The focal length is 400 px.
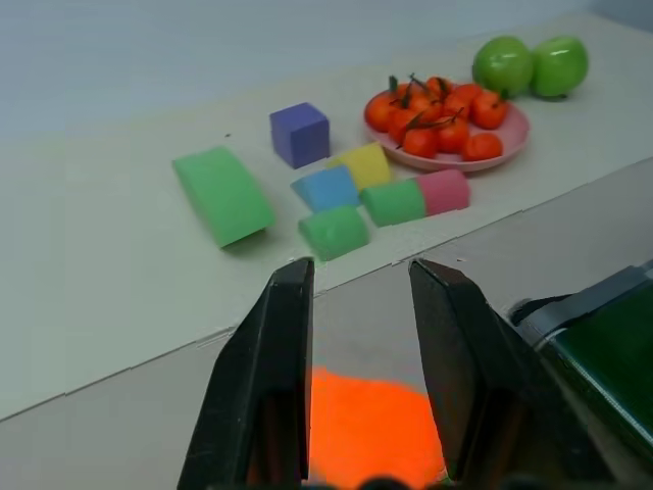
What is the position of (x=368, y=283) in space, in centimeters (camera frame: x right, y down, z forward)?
(3.5, 3.1, 33.3)

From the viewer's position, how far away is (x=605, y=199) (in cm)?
39.6

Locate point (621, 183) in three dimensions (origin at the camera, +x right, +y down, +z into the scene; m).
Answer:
(0.306, -0.065, 0.413)

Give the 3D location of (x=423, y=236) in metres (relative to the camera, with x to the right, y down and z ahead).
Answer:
(0.089, -0.009, 0.370)

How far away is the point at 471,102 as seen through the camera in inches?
18.55

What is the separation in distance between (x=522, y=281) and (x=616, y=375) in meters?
0.133

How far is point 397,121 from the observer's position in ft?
1.458

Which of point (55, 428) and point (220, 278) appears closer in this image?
point (55, 428)

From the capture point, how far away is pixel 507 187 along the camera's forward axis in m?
0.412

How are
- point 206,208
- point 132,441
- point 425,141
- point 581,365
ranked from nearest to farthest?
point 581,365 → point 132,441 → point 206,208 → point 425,141

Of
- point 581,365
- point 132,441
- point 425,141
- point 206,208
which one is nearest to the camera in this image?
point 581,365

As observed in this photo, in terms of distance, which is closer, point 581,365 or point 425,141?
point 581,365

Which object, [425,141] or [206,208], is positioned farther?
[425,141]

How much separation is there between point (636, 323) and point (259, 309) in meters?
0.237

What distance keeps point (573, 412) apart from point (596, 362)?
0.175 metres

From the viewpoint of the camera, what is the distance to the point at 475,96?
18.68 inches

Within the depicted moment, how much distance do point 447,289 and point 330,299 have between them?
0.810ft

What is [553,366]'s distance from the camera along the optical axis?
0.219 metres

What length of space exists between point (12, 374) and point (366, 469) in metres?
0.259

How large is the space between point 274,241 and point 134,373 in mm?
157

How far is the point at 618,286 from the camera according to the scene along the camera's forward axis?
240 mm

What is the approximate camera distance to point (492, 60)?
1.625 feet

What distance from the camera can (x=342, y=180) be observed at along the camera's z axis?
39.3 cm
